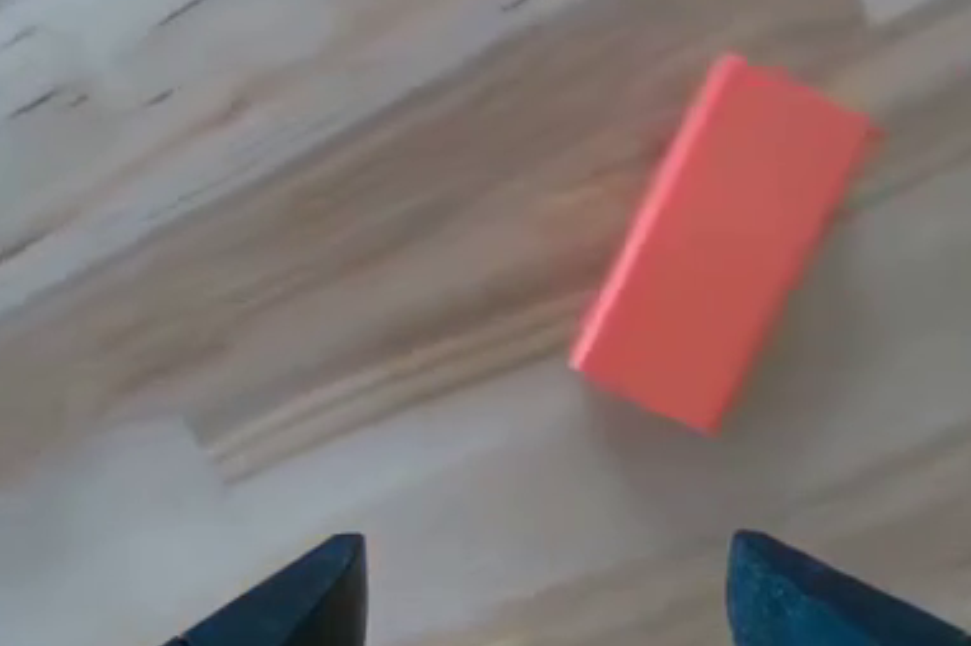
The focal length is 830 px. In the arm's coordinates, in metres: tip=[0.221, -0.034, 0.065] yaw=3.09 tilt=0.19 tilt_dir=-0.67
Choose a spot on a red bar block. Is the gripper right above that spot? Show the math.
Red bar block: at (771, 143)
Going straight down, the gripper lands at: (580, 418)
Offset right in the picture ≈ 0.032 m
Offset up in the picture ≈ 0.057 m
Picture right, in the arm's axes = (cos(yaw), sin(yaw)) = (cos(3.09), sin(3.09)) = (-0.999, 0.052)
Picture up, in the arm's axes = (-sin(yaw), cos(yaw)) = (-0.052, -0.999)
Move = offset right × picture right + offset up × picture up = 0.032 × (-0.999, 0.052) + 0.057 × (-0.052, -0.999) = (-0.035, -0.055) m
Goal = tip + move = (0.221, -0.034) + (-0.035, -0.055) = (0.186, -0.089) m
Length of the move = √((-0.035)² + (-0.055)²) = 0.065 m
Lined up (within 0.02 m)? 0.065 ≥ 0.02, so no
